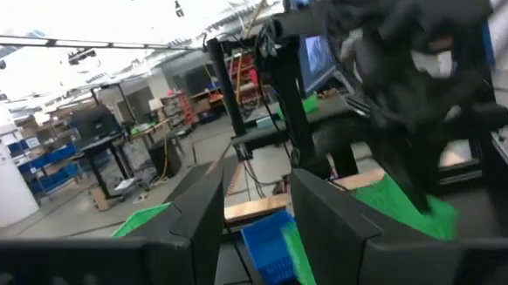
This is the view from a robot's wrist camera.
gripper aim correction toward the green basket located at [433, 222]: Right 19.7 cm, down 13.4 cm.
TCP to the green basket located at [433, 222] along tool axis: 14.5 cm.
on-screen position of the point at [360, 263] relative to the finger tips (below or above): Below.
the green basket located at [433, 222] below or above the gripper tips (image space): Below.
